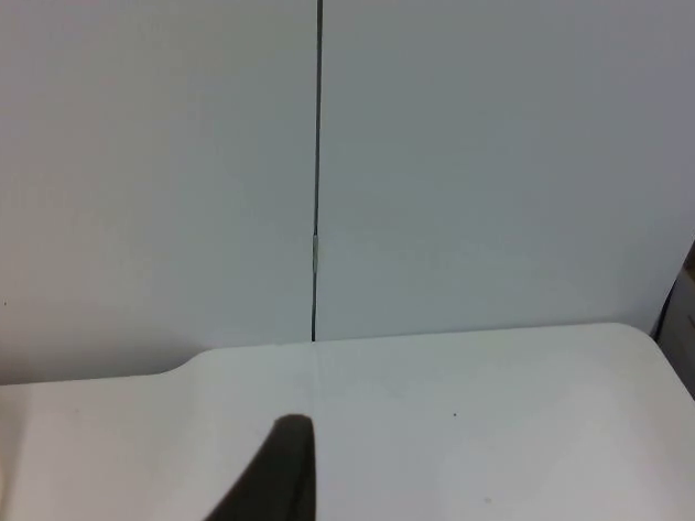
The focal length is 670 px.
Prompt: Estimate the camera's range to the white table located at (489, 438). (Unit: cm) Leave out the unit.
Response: 64.1

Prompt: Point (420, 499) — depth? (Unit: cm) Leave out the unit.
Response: 58.3

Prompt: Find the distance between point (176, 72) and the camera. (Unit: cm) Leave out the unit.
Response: 51.6

